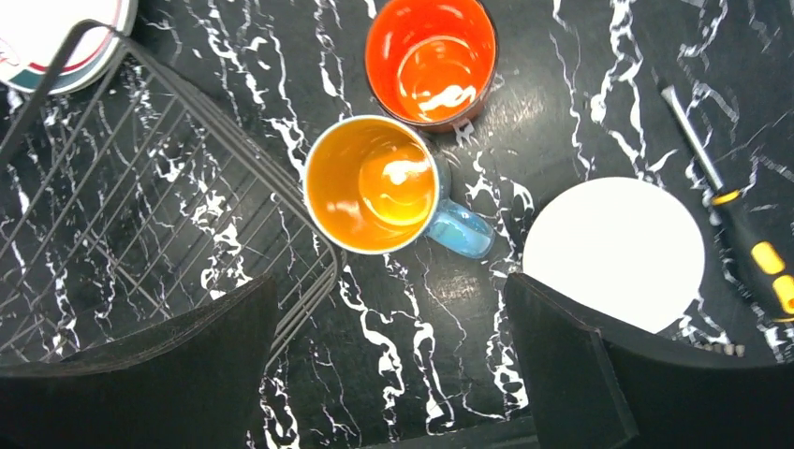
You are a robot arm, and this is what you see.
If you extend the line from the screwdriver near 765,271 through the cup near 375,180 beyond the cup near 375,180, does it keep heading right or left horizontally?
left
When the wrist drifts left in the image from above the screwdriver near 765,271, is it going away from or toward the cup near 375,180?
toward
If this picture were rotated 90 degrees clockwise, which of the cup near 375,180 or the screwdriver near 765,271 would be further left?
the screwdriver
